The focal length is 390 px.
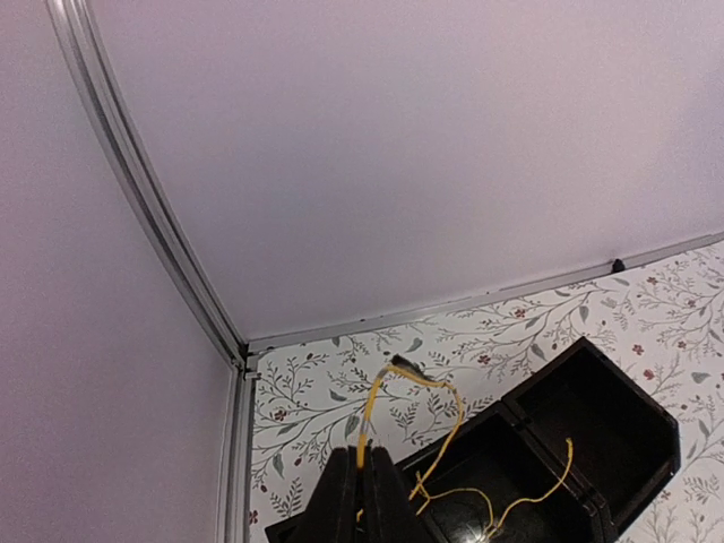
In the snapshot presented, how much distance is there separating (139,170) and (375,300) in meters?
0.35

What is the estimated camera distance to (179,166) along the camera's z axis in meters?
0.38

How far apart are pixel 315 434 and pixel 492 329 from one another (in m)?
0.26

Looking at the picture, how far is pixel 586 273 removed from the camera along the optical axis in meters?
0.53

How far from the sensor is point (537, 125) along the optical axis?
0.39 m

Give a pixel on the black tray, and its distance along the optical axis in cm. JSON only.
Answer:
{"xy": [653, 444], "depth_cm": 28.0}

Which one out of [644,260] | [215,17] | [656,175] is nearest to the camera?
[215,17]

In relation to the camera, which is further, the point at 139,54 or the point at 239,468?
the point at 239,468

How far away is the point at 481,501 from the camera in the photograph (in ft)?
1.05

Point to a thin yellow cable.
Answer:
(369, 408)

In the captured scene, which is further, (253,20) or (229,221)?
(229,221)

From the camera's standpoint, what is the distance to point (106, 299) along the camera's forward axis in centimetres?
30.9

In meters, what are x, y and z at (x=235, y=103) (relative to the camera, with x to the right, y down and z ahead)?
(-0.123, -0.163, 0.350)

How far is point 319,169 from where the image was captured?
0.41m

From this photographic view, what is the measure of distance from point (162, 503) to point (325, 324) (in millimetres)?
336

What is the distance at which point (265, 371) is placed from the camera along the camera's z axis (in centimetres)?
49.9

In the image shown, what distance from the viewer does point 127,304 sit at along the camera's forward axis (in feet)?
1.12

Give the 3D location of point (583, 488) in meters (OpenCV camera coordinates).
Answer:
(0.183, 0.181, 0.242)

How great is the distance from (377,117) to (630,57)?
1.067 feet
